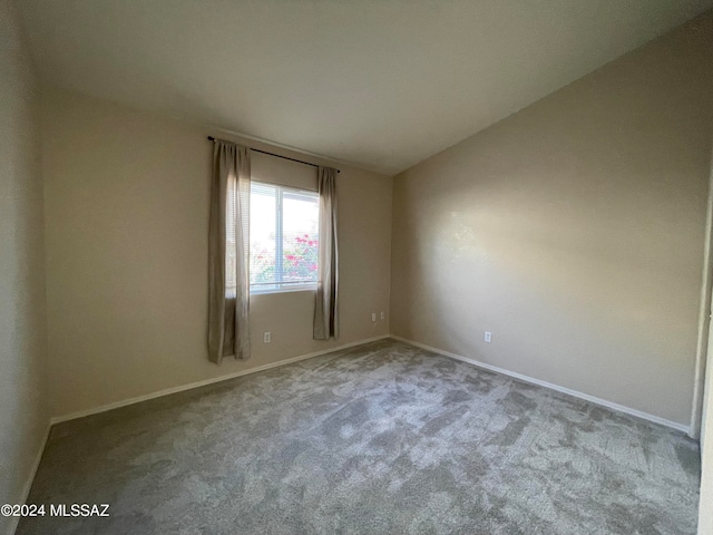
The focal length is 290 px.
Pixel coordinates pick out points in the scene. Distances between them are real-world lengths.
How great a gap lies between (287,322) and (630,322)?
337cm

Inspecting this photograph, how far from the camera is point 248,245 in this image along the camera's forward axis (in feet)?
9.89

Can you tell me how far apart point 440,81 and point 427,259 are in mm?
2158

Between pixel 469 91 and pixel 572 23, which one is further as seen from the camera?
pixel 469 91

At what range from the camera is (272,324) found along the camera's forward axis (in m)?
3.35

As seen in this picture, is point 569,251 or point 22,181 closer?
point 22,181

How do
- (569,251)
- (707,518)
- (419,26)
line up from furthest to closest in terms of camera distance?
(569,251)
(419,26)
(707,518)

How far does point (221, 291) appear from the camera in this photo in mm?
2832

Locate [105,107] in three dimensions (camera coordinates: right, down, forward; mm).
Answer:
(-1998, -1271, 2307)

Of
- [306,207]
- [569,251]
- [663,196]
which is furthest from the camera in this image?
[306,207]

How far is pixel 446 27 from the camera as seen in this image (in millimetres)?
2055

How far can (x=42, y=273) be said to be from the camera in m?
2.05

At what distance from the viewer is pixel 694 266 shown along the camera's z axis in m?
2.28

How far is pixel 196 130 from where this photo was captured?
2740mm

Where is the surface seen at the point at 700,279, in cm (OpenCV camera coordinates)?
(268, 9, 226)

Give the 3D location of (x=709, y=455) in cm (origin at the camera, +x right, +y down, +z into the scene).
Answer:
(139, 74, 114)

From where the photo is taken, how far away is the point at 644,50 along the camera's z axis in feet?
8.11

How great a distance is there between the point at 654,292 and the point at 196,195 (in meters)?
4.15

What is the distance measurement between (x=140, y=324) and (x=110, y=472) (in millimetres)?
1155

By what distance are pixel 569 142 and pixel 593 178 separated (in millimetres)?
437

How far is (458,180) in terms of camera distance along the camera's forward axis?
146 inches

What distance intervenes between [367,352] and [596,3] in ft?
12.7

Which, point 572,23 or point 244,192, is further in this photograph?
point 244,192
